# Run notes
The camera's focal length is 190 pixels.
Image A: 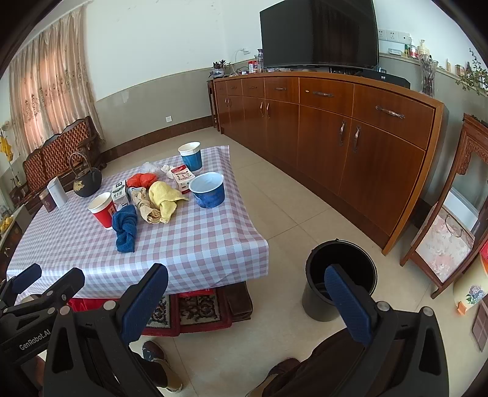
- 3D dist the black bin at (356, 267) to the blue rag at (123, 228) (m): 0.715
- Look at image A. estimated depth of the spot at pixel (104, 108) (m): 1.800
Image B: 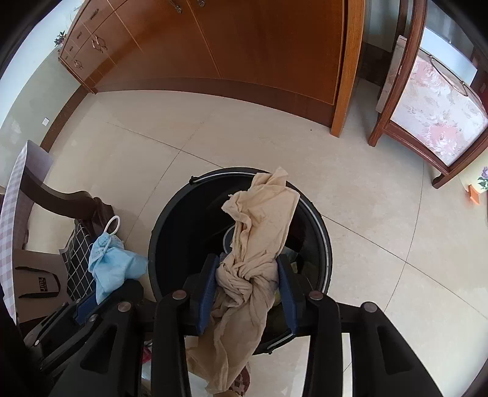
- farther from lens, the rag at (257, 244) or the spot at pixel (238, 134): spot at pixel (238, 134)
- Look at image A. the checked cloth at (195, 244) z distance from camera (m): 0.342
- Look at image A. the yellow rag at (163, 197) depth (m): 0.411
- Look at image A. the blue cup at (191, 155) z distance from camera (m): 0.523
